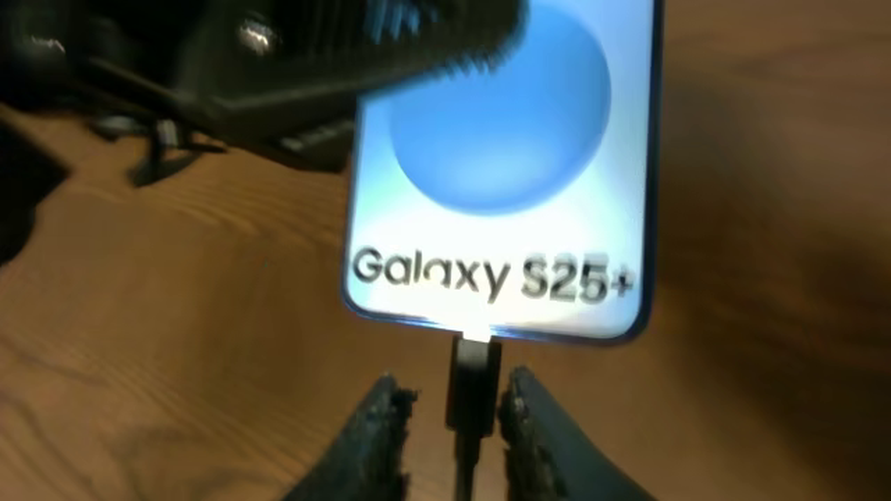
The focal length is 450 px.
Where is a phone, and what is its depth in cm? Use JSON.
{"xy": [503, 231], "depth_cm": 10.4}
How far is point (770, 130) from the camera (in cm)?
34.5
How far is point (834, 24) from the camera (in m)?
0.372
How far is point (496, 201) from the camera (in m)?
0.105
